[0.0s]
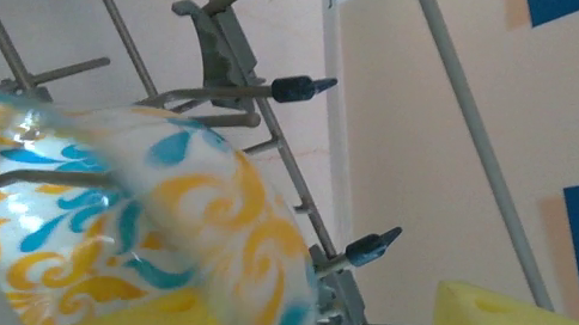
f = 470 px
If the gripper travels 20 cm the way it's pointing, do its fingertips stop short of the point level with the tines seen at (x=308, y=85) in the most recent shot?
No
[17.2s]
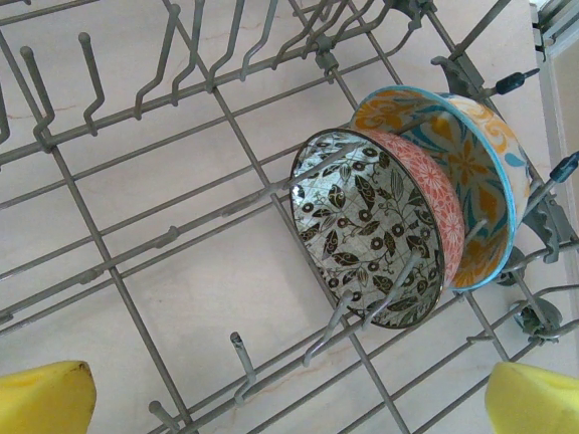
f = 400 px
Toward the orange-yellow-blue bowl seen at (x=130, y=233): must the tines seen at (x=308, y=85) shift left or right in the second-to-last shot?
Left
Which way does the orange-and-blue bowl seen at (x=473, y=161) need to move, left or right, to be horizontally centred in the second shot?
Left
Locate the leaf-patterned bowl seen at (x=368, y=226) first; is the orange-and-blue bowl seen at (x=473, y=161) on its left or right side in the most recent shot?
Right
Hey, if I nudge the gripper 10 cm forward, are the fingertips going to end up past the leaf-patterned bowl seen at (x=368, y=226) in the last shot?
No
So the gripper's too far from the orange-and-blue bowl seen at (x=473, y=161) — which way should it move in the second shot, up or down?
Up
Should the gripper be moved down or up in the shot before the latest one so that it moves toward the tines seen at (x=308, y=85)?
Up
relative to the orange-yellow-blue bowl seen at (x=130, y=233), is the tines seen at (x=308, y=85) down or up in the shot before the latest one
Up
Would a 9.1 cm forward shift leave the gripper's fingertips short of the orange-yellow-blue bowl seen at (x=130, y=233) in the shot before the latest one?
No
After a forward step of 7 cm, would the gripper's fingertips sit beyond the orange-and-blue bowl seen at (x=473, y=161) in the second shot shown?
No
